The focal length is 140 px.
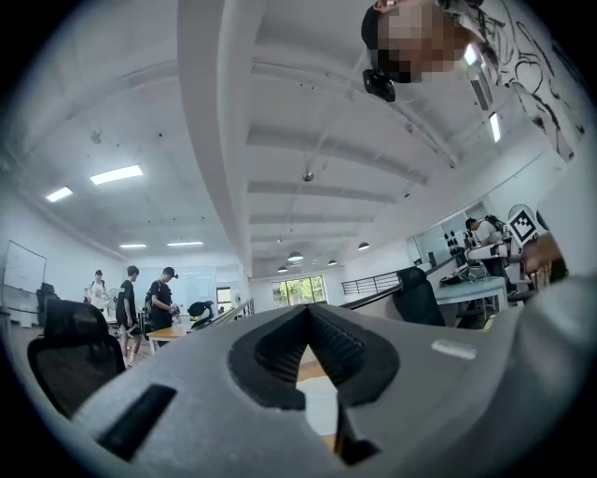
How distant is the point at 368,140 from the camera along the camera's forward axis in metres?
2.489

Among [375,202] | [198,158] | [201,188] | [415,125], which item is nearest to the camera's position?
[198,158]

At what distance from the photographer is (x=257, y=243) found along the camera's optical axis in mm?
5873

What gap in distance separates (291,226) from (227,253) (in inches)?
108.34

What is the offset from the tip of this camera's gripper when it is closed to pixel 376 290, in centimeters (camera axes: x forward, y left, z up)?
(579.0, -337.1, -250.1)

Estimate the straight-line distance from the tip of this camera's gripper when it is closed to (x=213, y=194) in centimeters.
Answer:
152.2

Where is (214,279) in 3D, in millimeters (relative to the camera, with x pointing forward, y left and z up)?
(4569, 3290, -1610)

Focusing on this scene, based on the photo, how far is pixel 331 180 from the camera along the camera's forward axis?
373.9 centimetres

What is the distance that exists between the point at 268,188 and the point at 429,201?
556.3 cm

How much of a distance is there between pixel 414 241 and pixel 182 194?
333.77 inches

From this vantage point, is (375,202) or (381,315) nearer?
(381,315)

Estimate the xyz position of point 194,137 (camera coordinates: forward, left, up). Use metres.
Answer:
(0.681, 0.720, 0.650)

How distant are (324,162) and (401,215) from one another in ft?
14.010

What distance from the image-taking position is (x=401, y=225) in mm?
5156

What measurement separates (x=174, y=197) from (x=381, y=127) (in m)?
5.061

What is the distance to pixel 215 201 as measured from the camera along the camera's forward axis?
1.343m

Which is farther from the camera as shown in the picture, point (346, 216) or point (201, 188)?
point (346, 216)

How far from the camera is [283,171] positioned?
3.134 meters

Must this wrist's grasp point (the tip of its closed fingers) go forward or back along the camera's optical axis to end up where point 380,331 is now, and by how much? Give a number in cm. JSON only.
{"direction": "back", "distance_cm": 4.9}

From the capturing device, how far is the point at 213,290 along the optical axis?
4401 mm

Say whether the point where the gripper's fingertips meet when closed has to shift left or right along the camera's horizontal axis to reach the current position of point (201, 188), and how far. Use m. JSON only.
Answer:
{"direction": "left", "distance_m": 2.514}

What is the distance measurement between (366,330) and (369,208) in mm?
6121

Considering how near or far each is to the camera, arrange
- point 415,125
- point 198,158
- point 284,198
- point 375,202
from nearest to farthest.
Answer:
point 198,158
point 415,125
point 284,198
point 375,202

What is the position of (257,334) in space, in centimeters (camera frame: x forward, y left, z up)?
(6.5, 2.4, -5.3)

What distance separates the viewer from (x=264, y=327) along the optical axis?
72mm

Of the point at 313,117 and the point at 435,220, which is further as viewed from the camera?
the point at 435,220

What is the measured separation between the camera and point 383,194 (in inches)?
186.74
